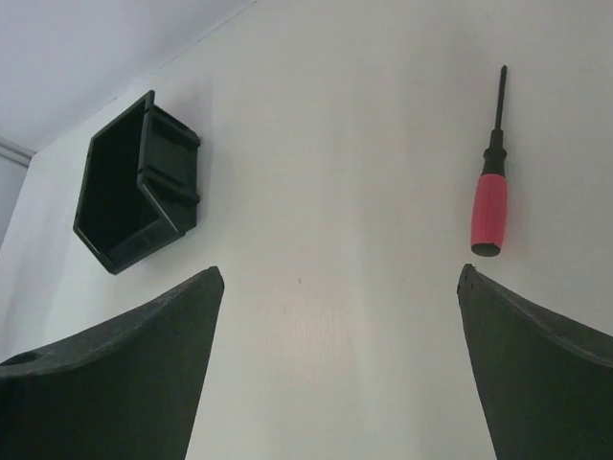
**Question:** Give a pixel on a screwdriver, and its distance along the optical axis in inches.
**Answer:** (490, 202), 10.3 inches

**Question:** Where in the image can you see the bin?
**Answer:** (174, 172)

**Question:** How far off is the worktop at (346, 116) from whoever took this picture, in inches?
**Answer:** 15.6

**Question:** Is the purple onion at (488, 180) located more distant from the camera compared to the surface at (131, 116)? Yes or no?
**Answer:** not in frame

